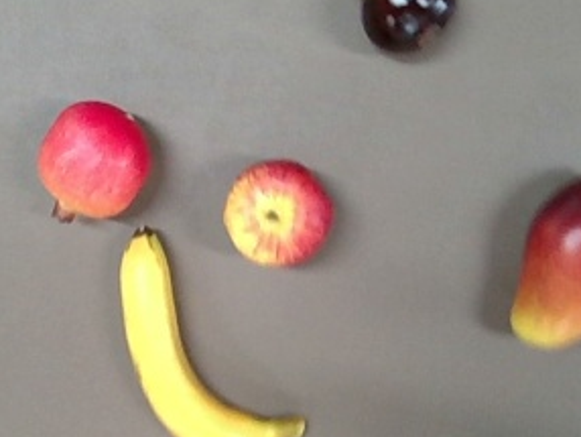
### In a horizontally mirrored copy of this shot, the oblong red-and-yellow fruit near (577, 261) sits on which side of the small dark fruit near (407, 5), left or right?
Left.

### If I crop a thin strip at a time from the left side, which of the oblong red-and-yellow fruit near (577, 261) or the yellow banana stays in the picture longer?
The oblong red-and-yellow fruit.

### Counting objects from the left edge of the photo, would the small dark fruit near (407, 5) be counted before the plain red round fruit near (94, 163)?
No.

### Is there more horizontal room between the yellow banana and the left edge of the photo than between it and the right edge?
No.

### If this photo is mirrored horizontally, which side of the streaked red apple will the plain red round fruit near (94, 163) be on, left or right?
Right.

